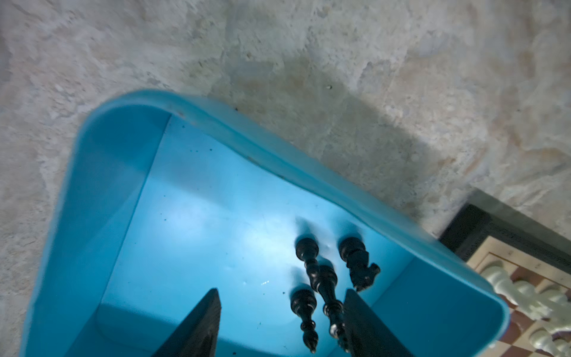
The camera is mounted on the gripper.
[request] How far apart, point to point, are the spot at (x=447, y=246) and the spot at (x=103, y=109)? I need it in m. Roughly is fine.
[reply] 0.20 meters
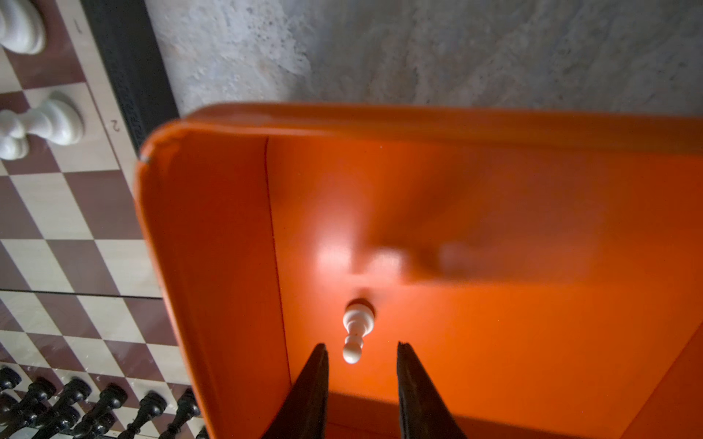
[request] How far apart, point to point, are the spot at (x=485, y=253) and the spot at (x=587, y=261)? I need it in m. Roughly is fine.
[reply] 0.04 meters
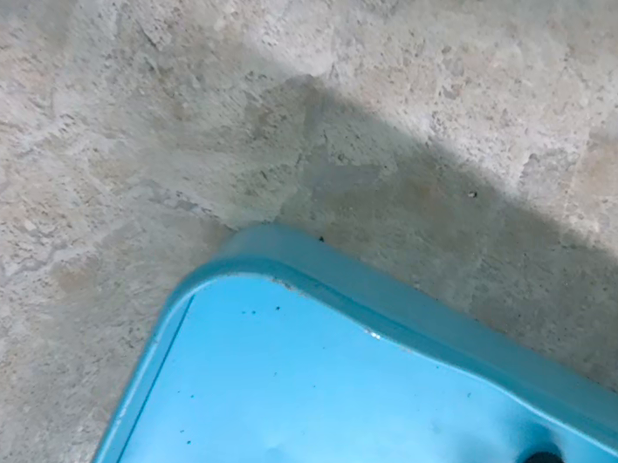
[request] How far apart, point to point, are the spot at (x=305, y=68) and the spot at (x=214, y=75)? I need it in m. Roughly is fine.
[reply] 0.03 meters
